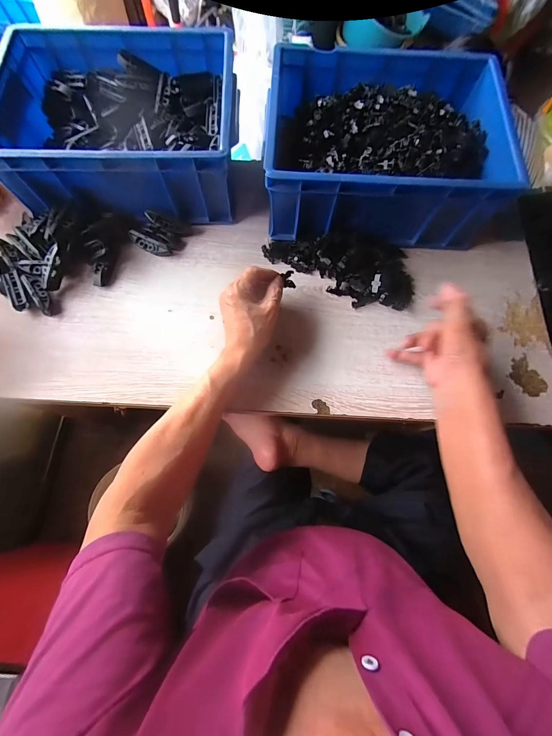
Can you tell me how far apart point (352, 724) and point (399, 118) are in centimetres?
66.7

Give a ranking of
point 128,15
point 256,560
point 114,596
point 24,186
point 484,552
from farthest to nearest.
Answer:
point 128,15 → point 24,186 → point 256,560 → point 484,552 → point 114,596

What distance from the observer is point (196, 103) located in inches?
19.99

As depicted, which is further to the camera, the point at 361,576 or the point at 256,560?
the point at 256,560

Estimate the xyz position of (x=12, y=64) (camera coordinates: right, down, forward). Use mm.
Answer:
(-393, -454, 457)

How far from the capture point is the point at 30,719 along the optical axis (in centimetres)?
17.9

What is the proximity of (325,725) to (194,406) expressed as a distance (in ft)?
0.903

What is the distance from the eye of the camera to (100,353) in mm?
440

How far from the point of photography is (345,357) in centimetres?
44.7

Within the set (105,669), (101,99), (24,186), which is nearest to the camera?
(105,669)

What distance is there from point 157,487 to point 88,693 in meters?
0.153

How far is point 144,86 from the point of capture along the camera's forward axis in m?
0.499

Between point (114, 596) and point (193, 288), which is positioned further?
point (193, 288)

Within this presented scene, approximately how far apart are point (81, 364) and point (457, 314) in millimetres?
491

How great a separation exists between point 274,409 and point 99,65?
0.618 metres

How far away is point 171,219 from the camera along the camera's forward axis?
490 millimetres

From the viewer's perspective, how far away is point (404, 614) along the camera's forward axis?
0.272 m

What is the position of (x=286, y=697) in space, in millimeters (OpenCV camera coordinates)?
(7, 208, 193)

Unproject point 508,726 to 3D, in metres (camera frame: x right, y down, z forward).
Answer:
(0.142, 0.219, 0.187)

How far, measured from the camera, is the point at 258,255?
1.619 feet

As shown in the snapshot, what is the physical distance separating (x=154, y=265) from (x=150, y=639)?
1.518ft

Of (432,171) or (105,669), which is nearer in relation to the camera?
(105,669)

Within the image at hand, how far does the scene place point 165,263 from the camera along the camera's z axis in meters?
0.492
